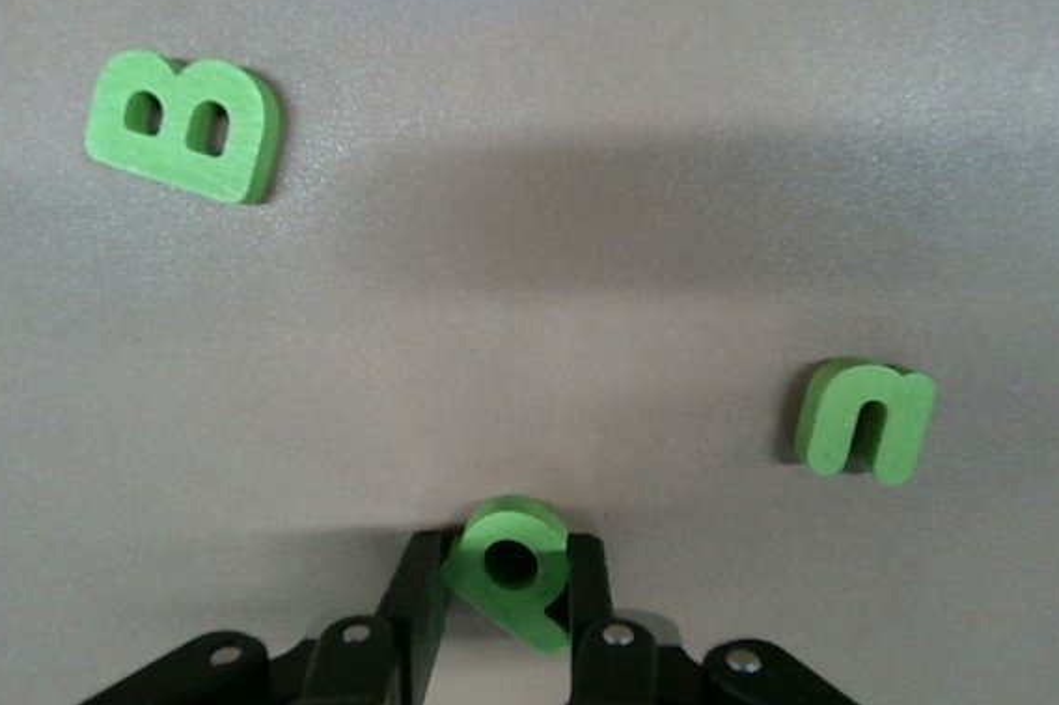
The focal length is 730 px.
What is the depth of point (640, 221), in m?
0.144
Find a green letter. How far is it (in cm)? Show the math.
Pixel: (899, 398)
Edge pixels: (803, 409), (923, 436)
Apparent span = sqrt((923 - 803)^2 + (436 - 409)^2) = 123 px
Actual span ≈ 2.5 cm
Distance = focal length * actual span / apparent span = 730 * 2.5 / 123 = 14.8 cm
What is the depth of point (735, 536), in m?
0.157
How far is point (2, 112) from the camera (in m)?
0.135
